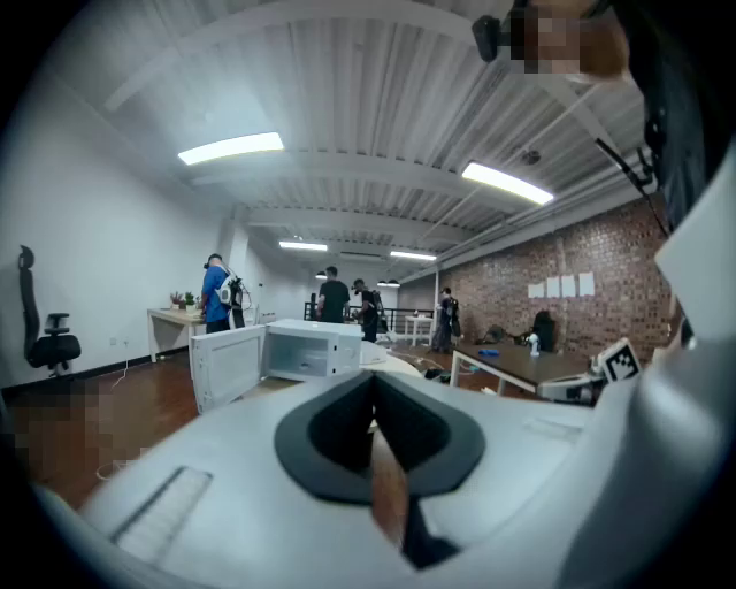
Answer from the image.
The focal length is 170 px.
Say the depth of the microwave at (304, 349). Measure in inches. 31.1
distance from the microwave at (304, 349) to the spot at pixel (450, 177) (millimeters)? 2465
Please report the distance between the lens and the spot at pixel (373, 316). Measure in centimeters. 303.8
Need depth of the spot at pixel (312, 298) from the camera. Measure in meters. 5.102
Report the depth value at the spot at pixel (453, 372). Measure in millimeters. 1404
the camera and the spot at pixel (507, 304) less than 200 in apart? Yes.
